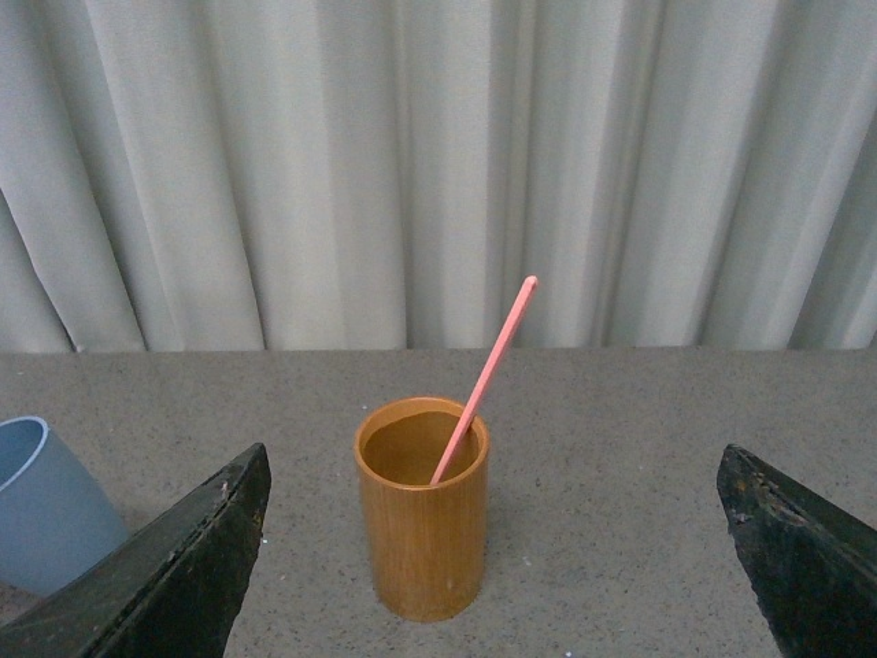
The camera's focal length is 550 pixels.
the blue cup lateral offset relative to the gripper: left: 24.5 cm
the holder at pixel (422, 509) lateral offset relative to the gripper: left: 1.8 cm
the chopstick lateral offset relative to the gripper: right: 1.8 cm
wrist cam up-down from the tool axis to the holder: down: 16.7 cm
the blue cup vert. offset from the tool axis, wrist cam: down: 17.6 cm
